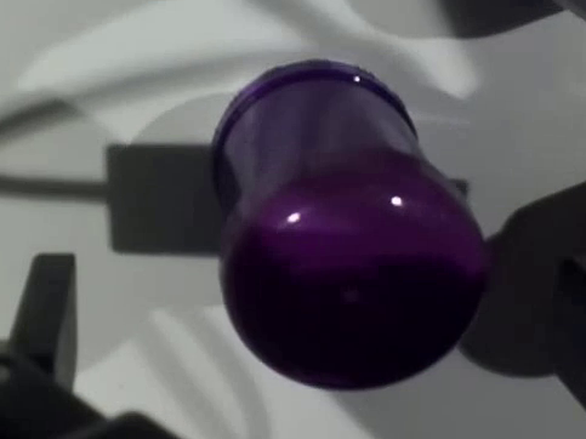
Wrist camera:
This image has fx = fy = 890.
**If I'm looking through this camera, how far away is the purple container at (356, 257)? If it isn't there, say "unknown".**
13.8 cm

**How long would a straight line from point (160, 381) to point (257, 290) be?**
10.3 cm

